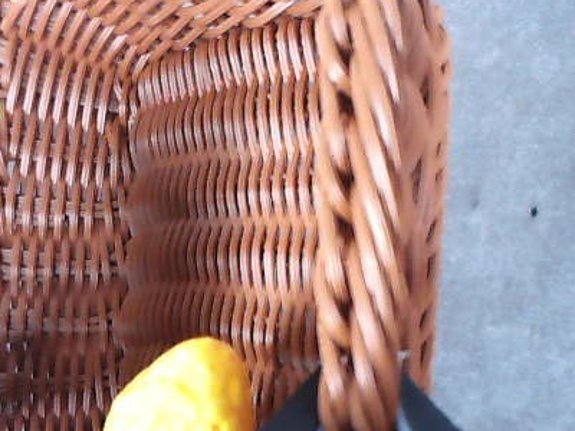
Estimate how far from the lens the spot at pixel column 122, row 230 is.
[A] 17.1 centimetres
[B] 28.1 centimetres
[B]
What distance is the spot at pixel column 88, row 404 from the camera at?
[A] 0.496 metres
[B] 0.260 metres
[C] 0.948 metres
[B]
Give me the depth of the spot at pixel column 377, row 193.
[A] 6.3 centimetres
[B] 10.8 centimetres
[B]
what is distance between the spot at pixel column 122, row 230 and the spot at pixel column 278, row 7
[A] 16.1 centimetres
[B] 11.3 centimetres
[B]
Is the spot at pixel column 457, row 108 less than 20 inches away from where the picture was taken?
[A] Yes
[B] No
[A]
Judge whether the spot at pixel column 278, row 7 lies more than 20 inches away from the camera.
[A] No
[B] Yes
[A]
